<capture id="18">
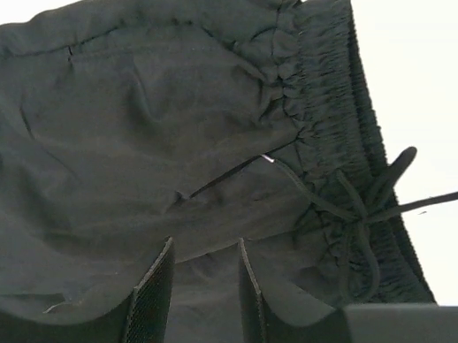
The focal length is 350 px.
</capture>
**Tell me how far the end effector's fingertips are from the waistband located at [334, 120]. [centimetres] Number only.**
12.5

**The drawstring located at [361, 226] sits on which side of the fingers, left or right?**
right

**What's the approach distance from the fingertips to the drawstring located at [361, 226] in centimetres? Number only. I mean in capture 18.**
5.3

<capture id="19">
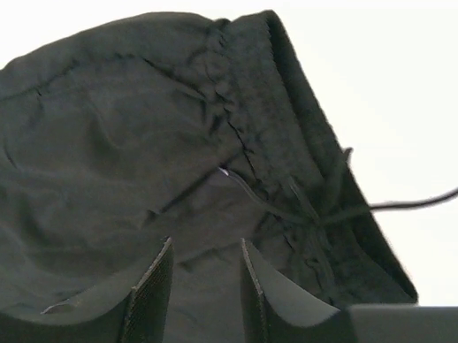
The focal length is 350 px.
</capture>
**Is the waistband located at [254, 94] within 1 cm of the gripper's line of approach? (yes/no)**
No

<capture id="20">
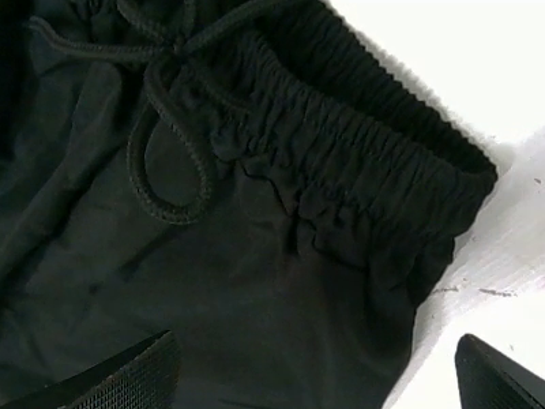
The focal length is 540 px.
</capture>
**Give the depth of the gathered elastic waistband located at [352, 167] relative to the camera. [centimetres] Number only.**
16.6

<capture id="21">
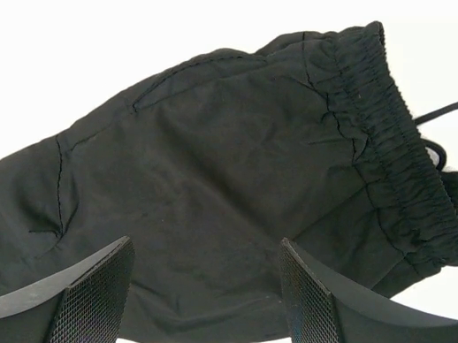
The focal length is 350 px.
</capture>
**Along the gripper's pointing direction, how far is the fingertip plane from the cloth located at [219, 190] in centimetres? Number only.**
9.9

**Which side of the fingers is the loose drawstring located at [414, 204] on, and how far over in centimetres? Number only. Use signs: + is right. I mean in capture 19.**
+14.0

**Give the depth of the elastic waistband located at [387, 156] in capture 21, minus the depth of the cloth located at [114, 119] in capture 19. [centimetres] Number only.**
-3.7

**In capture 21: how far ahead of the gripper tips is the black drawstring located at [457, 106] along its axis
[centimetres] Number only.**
11.7

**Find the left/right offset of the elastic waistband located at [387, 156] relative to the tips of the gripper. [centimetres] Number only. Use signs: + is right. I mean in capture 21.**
+11.3

